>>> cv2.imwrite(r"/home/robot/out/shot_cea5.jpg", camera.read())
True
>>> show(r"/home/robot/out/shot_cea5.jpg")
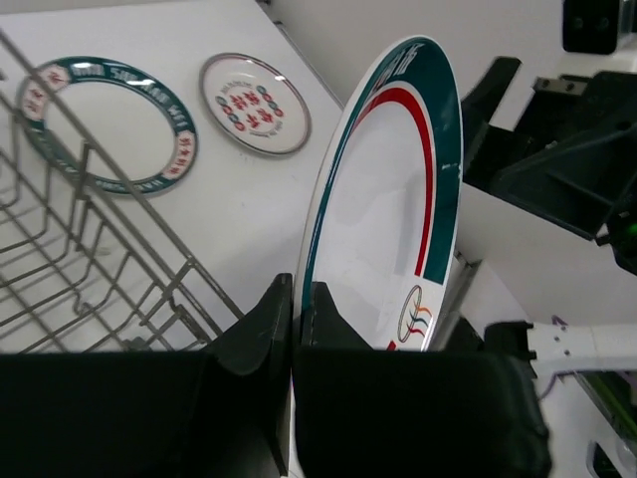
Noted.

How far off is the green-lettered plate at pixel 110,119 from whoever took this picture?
approx. 489 mm
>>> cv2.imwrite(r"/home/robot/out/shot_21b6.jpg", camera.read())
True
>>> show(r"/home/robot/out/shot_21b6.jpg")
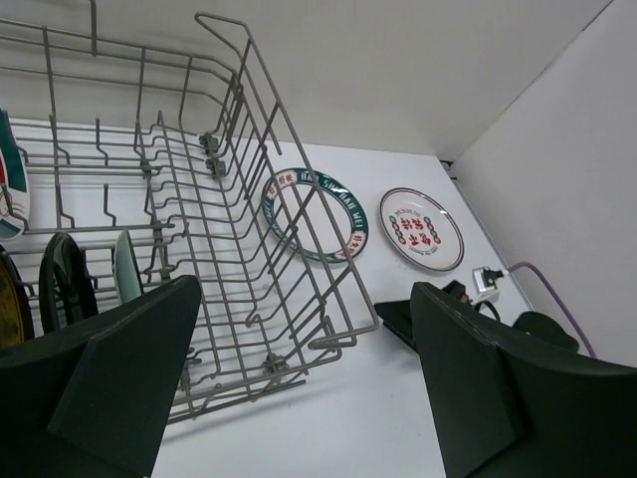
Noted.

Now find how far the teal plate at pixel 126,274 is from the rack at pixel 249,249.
approx. 273 mm
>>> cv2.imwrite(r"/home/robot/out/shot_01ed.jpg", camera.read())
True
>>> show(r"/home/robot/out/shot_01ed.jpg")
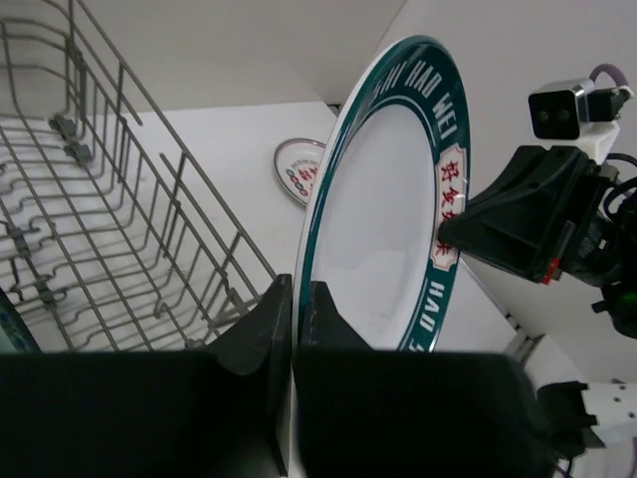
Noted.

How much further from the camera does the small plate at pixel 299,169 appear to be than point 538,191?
approx. 497 mm
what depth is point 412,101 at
approx. 196 mm
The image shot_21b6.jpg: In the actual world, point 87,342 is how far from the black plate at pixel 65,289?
approx. 292 mm
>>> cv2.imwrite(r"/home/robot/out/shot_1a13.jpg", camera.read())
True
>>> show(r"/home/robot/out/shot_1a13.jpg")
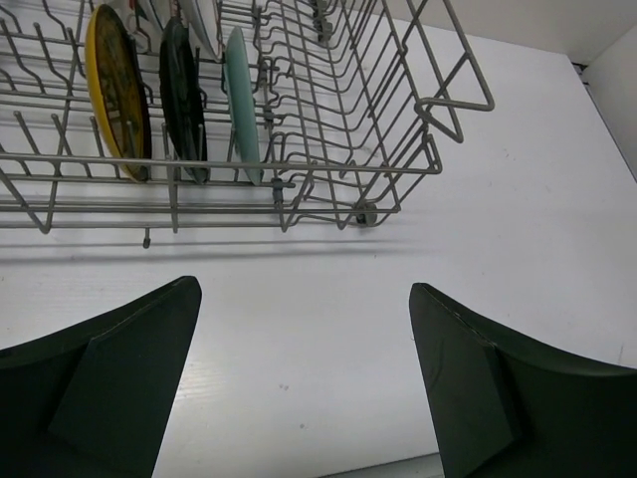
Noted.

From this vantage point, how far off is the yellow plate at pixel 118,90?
approx. 357 mm
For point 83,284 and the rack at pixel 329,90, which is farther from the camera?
the rack at pixel 329,90
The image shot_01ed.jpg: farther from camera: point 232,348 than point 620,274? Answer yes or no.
no
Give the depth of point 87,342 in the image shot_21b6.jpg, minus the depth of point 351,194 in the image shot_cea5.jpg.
-98 mm
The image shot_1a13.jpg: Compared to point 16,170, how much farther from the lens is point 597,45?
approx. 439 mm
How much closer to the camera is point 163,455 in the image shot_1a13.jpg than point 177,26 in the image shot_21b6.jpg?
160 mm
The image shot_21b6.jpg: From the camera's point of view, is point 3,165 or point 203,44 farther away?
point 203,44
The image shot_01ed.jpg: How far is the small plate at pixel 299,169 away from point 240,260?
approx. 266 mm
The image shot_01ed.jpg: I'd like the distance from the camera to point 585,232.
approx. 282 mm
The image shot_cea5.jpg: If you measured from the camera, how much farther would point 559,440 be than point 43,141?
approx. 336 mm
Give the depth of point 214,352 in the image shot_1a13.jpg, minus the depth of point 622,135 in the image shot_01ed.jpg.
-258 mm
